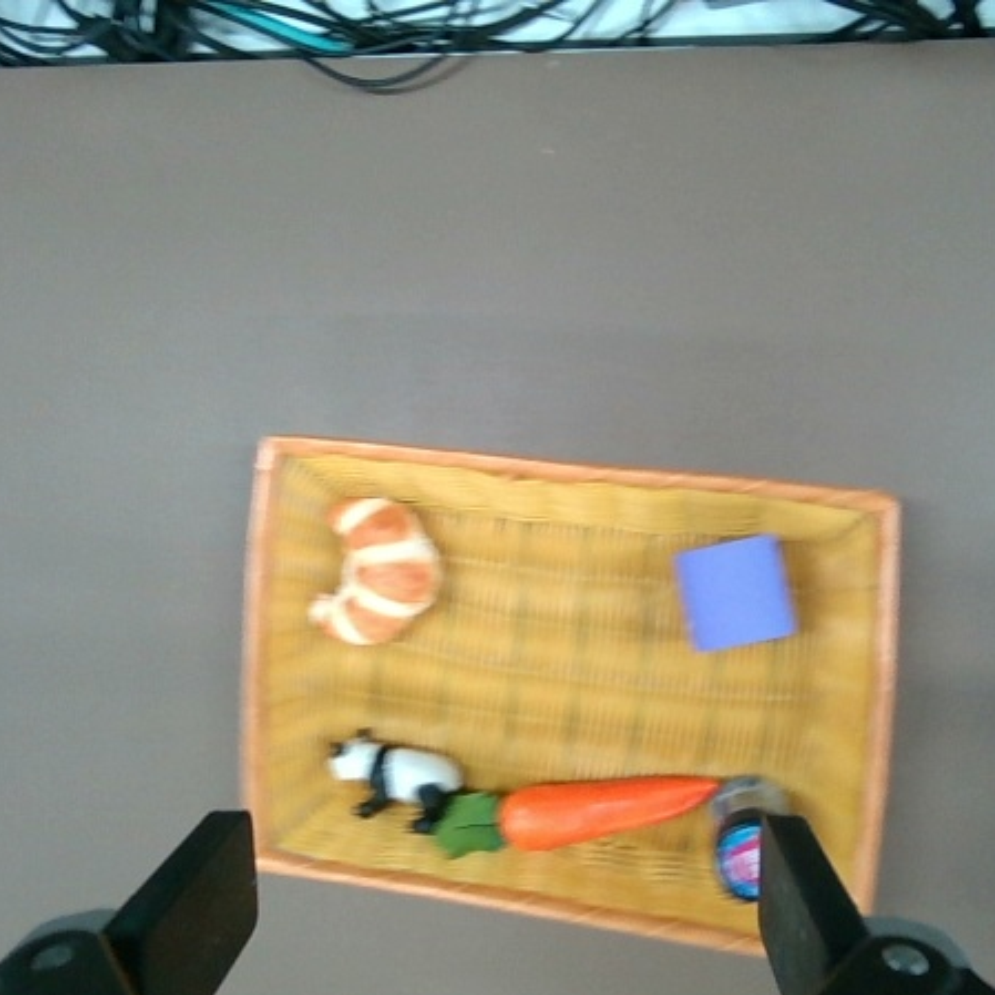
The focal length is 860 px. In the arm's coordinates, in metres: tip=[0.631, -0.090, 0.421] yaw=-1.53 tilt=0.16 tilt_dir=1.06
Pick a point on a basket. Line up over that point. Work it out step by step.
Basket: pixel (550, 665)
Where the gripper would land: (635, 630)
Error right in the image ≈ -0.058 m
Error up in the image ≈ -0.024 m
Image right, in the arm's axes = (cos(yaw), sin(yaw)) = (cos(-1.53), sin(-1.53)) = (0.041, -0.999)
Image up, in the arm's axes = (-sin(yaw), cos(yaw)) = (0.999, 0.041)
Move = error right * image right + error up * image up = -0.058 * (0.041, -0.999) + (-0.024) * (0.999, 0.041) = (-0.026, 0.057) m
New position = tip + move = (0.631, -0.090) + (-0.026, 0.057) = (0.605, -0.033) m
Distance to move = sqrt((-0.026)^2 + 0.057^2) = 0.063 m
Lined up to begin with (within 0.02 m)? 0.063 >= 0.02, so no
